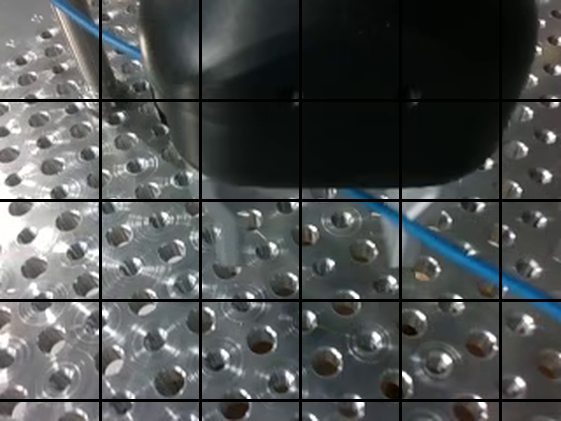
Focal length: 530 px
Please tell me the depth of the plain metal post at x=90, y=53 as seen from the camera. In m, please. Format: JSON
{"result_m": 0.202}
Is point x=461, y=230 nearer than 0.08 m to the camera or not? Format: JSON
{"result": false}
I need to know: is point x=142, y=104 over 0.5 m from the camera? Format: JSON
{"result": false}
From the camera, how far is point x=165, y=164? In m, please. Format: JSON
{"result_m": 0.201}
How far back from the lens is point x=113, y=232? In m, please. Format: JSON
{"result_m": 0.185}
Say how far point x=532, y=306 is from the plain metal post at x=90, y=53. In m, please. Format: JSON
{"result_m": 0.176}
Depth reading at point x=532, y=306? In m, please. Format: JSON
{"result_m": 0.161}
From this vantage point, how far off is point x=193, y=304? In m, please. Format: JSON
{"result_m": 0.166}
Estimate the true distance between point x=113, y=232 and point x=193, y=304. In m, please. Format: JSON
{"result_m": 0.042}
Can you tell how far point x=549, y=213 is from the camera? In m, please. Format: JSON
{"result_m": 0.180}
